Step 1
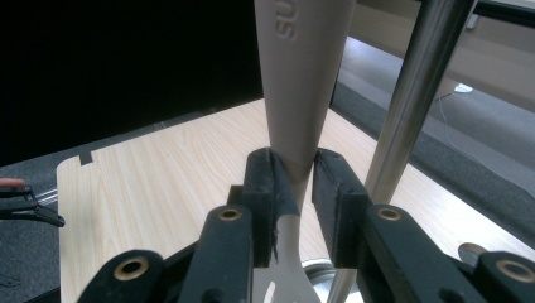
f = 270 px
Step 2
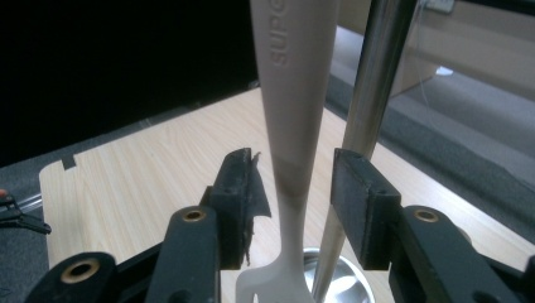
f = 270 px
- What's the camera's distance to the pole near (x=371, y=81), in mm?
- About 138 mm
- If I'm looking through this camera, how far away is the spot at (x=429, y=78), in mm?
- About 2285 mm
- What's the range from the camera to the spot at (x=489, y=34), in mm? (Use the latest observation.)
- About 1401 mm
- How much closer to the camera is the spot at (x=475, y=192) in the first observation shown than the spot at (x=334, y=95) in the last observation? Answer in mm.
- 665 mm
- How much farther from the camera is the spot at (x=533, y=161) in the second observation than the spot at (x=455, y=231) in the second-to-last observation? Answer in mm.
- 1152 mm
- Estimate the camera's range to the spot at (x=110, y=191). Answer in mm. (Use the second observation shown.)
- About 484 mm
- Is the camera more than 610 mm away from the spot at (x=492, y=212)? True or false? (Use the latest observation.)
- True
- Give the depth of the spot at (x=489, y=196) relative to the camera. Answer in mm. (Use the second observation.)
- About 1404 mm
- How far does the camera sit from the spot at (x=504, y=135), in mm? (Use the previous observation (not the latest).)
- About 1848 mm
